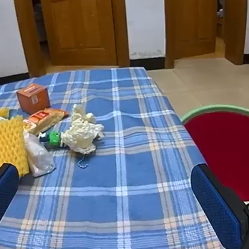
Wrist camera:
What depth does the camera see the surface at column 65, row 21 at? Measure in millimetres.
Answer:
1898
With the surface at column 30, row 184 as zero, what's the depth of the surface at column 10, row 101? Measure in millimetres.
Answer:
188
Of the crumpled paper at column 81, row 132 and the surface at column 69, row 104, which has the smaller depth?
Answer:
crumpled paper at column 81, row 132
Distance from the crumpled paper at column 81, row 132 to the surface at column 16, row 78? Measure in millimetres.
Answer:
1919
Guess how far the surface at column 16, row 78 is from the lens. Measure in millimetres.
Answer:
1812
depth of the surface at column 97, row 233
Measure in millimetres.
Answer:
183
In the actual world, the surface at column 30, row 184 is how far from the surface at column 65, row 21? Measure in millimetres.
Answer:
2084
Give me the range from the camera to the surface at column 232, row 49. Measure in millimetres.
Answer:
2094
